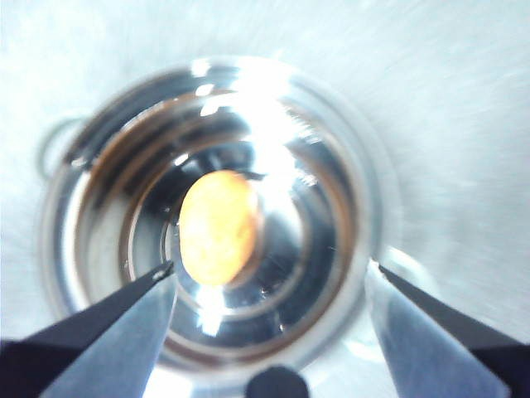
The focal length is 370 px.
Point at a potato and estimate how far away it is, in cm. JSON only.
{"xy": [219, 226], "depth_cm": 26.6}
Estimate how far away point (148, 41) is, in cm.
45.2
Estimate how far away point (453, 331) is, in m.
0.085
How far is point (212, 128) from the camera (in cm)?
31.3
